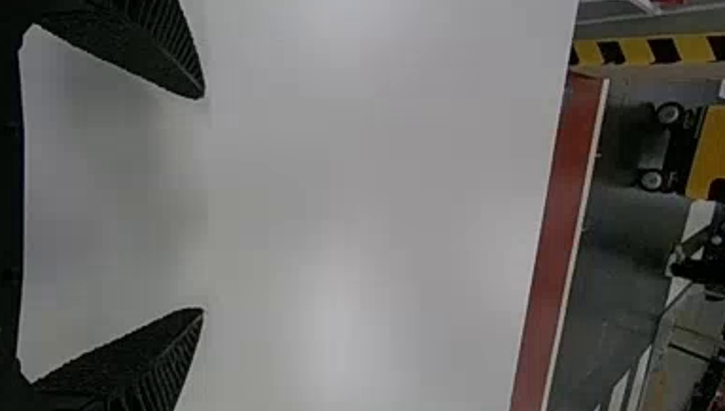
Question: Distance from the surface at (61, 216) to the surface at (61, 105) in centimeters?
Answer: 4.4 cm

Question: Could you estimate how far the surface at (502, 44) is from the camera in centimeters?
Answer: 33.8 cm

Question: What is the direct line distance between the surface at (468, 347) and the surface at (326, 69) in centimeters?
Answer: 31.2 cm

